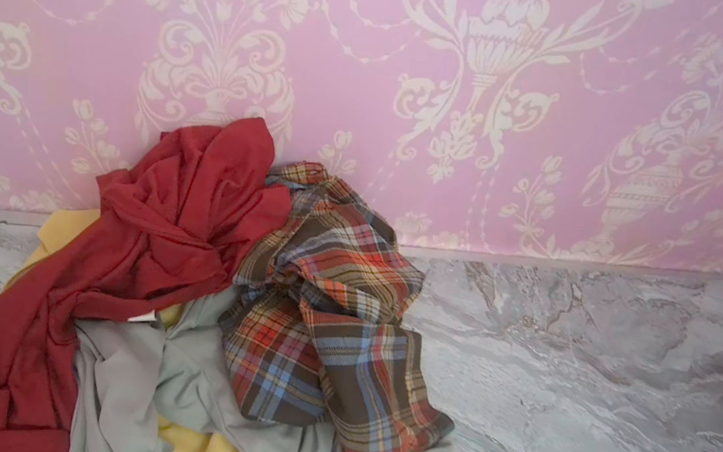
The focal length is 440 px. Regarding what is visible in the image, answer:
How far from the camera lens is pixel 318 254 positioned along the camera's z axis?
41.1 centimetres

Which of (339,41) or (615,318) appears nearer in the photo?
(339,41)

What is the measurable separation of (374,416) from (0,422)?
295 millimetres

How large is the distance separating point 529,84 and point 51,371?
1.788 feet

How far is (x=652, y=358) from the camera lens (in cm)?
63.6

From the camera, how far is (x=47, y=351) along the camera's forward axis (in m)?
0.329

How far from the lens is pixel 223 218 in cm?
43.9

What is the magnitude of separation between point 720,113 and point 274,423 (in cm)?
58.7

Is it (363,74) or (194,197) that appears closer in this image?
(194,197)

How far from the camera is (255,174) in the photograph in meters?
0.450

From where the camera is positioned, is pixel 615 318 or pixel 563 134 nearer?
pixel 563 134

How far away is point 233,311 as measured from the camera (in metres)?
0.455

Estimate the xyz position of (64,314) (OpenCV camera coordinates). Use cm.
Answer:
(-26.0, 7.3, 34.0)

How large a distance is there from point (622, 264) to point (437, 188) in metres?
0.348

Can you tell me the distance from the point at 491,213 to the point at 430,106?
19.4 cm

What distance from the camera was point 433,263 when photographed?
638 mm

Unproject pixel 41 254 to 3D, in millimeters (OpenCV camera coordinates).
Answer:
(-362, 29, 434)

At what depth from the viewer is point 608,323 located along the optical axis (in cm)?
65.6

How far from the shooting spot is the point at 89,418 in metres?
0.299

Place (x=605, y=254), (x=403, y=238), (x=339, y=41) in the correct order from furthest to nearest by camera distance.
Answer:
(x=605, y=254)
(x=403, y=238)
(x=339, y=41)

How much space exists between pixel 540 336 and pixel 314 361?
0.328 metres

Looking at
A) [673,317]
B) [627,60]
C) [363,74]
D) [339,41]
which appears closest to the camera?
[339,41]

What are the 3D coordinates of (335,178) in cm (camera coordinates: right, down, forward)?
(-3.5, -5.1, 52.4)
